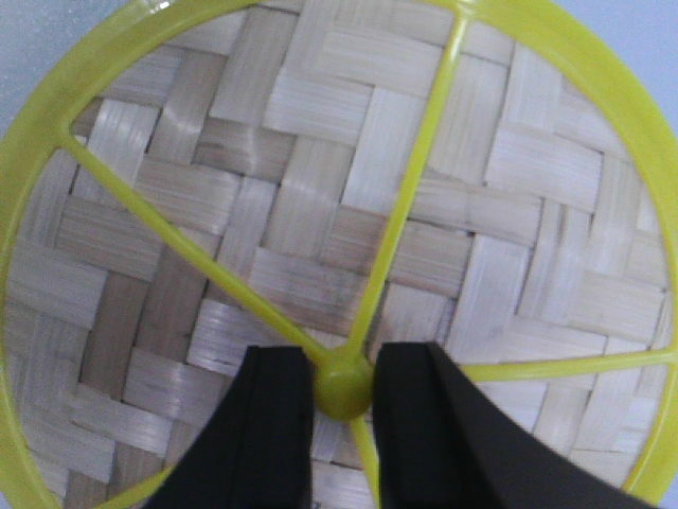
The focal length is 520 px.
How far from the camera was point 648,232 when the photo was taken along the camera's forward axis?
5.71 inches

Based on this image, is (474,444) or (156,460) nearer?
(474,444)

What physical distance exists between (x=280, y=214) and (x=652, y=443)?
12.8 cm

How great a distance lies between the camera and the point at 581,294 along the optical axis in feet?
0.46

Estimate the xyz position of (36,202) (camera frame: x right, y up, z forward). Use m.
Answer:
(-0.080, 0.011, 0.140)

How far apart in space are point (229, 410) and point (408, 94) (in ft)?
0.29

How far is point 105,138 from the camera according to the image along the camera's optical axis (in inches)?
5.37

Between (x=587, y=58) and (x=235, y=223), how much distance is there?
103 millimetres

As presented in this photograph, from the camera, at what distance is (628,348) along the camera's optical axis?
0.14 m

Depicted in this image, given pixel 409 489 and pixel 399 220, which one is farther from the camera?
pixel 399 220

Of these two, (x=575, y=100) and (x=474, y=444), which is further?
(x=575, y=100)

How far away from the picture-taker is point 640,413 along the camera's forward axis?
0.15m

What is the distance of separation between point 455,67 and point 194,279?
0.09 meters

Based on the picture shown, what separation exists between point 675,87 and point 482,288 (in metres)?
0.10

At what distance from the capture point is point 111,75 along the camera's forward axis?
0.14m

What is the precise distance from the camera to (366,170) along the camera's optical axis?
0.13 metres

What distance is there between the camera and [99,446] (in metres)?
0.14

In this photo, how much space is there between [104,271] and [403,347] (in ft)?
0.26

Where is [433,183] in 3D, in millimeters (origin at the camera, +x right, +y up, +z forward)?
(25, 15, 131)

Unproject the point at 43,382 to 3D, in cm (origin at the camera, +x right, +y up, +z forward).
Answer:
(-7.9, -3.8, 14.2)

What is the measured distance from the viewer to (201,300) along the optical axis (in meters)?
0.13
